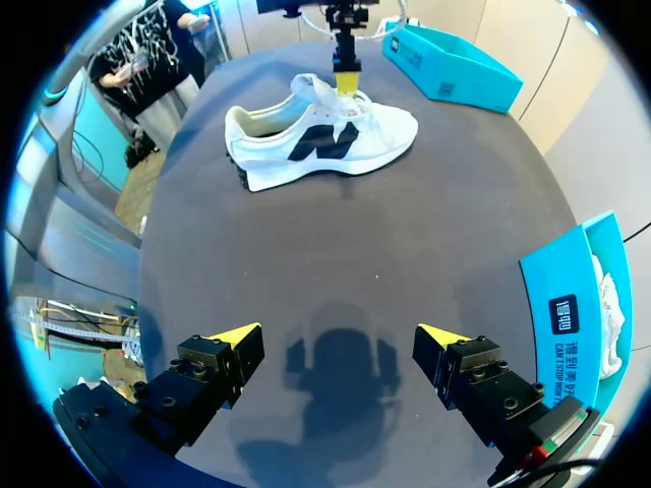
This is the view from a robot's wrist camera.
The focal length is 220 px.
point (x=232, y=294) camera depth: 25cm
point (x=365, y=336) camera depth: 23cm
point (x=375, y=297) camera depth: 25cm
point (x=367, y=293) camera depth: 25cm
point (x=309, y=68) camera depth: 44cm
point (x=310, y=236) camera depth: 27cm
